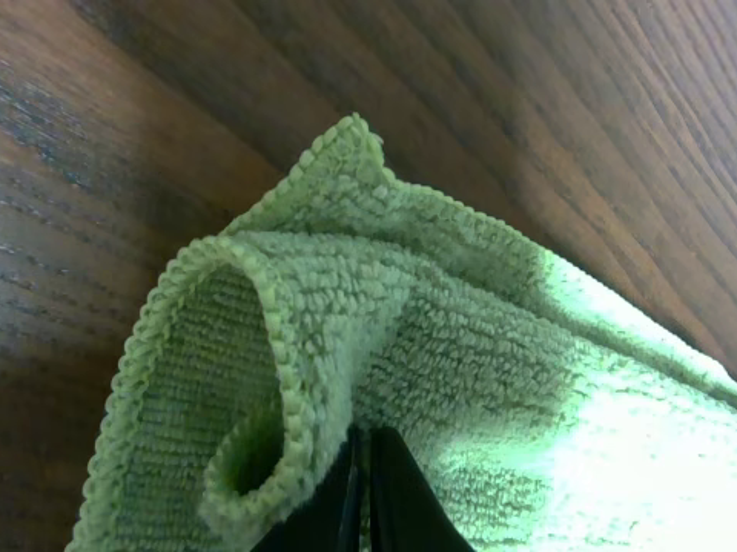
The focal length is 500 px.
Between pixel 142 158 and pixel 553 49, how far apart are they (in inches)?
3.68

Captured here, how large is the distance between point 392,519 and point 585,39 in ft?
0.383

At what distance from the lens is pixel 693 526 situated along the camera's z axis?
0.186 metres

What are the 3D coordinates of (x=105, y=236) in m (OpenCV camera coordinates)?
(-0.039, -0.006, 0.073)

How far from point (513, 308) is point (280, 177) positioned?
2.34 inches

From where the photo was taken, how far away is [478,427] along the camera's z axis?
11.1 cm

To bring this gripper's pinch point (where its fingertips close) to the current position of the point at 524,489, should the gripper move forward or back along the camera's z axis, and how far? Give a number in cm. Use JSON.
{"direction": "forward", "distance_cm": 3.3}

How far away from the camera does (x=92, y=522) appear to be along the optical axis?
0.243 ft

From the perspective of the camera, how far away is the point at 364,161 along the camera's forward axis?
8.7 centimetres

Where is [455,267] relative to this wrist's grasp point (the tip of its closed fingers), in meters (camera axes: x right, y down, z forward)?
(0.020, -0.036, 0.010)

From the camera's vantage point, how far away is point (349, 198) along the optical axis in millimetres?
88

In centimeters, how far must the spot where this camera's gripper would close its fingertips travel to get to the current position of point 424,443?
1.7

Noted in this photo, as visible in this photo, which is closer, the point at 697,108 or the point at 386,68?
the point at 386,68

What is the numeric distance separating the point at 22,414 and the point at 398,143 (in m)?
0.077

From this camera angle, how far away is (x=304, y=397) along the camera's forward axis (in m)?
0.071

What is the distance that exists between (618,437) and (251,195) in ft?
0.403

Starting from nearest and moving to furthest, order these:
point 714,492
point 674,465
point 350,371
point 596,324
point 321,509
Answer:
point 321,509
point 350,371
point 596,324
point 674,465
point 714,492

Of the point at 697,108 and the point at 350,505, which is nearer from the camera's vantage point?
the point at 350,505

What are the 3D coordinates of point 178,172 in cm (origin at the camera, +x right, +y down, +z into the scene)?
(-3.0, -1.6, 7.7)

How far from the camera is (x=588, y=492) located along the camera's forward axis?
0.472ft

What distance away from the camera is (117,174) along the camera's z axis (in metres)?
0.073

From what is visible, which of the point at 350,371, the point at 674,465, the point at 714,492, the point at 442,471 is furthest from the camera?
the point at 714,492

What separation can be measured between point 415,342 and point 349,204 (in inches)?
1.16

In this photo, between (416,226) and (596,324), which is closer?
(416,226)

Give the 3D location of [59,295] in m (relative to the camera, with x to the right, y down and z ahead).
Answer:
(-0.045, 0.003, 0.071)

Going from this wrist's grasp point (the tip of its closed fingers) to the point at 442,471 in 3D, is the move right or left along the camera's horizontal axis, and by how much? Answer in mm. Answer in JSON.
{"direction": "right", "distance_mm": 19}

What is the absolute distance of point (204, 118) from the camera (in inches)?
3.06
